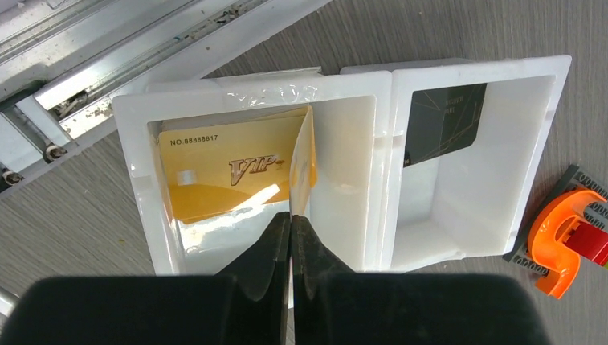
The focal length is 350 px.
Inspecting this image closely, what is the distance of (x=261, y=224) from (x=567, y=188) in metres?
0.35

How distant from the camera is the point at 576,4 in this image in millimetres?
291

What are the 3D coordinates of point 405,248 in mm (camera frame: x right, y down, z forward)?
(85, 64, 292)

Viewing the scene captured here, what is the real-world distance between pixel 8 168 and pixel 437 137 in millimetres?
273

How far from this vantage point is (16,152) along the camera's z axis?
0.20 metres

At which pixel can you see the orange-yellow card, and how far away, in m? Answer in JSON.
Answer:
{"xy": [228, 171], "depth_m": 0.198}

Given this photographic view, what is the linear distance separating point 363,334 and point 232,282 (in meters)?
0.01

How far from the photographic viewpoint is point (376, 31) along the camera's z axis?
235 mm

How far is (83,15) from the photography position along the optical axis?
0.20 metres

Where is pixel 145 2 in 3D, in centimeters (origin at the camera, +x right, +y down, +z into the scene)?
(-9.7, -10.4, 21.1)

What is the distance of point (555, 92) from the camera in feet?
0.68

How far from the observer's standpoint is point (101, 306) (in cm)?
3.1

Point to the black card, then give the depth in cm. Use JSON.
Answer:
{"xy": [445, 123], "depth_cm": 23.9}

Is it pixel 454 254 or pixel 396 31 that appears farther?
pixel 454 254

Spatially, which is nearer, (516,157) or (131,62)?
(131,62)

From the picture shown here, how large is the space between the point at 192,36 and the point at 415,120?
0.15 m

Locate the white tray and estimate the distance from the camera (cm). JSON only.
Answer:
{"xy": [382, 167], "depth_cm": 18.1}

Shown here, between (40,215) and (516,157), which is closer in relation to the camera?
(40,215)

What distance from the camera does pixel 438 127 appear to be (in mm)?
238

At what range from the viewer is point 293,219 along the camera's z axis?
0.429 ft
